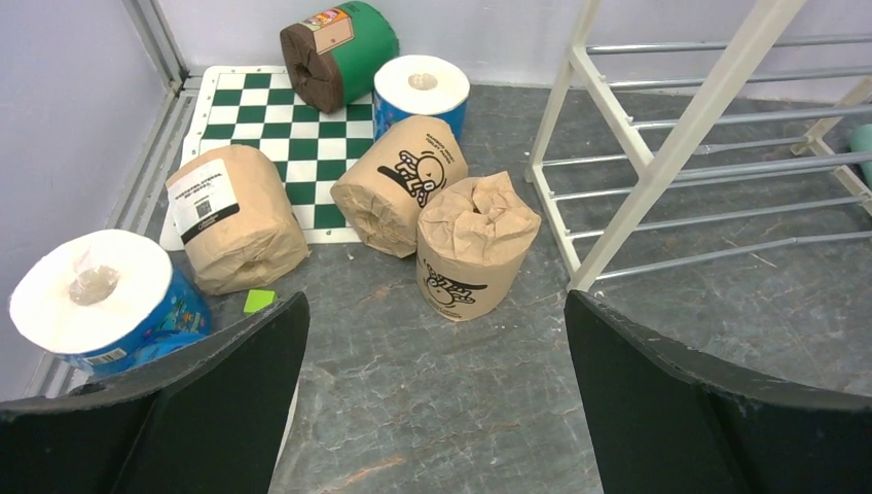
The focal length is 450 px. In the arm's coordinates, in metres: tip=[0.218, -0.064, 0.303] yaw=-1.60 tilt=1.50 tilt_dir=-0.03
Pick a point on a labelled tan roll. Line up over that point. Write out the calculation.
Labelled tan roll: pixel (412, 164)
Spot straight below the gripper: (412, 464)
Error right in the picture: about -0.012 m
Error up in the picture: about 0.255 m
Picture right, in the arm's axes = (cos(yaw), sin(yaw)) = (cos(-1.60), sin(-1.60)) = (-0.029, -1.000)
Picture up, in the arm's axes = (-sin(yaw), cos(yaw)) = (1.000, -0.029)
Move = error right * picture right + error up * picture up = -0.012 * (-0.029, -1.000) + 0.255 * (1.000, -0.029) = (0.255, 0.005) m
New position = tip + move = (0.218, -0.064) + (0.255, 0.005) = (0.473, -0.059) m
Distance to move = sqrt(0.255^2 + 0.005^2) = 0.255 m
Lined up before the move (within 0.02 m)? 0.255 >= 0.02, so no
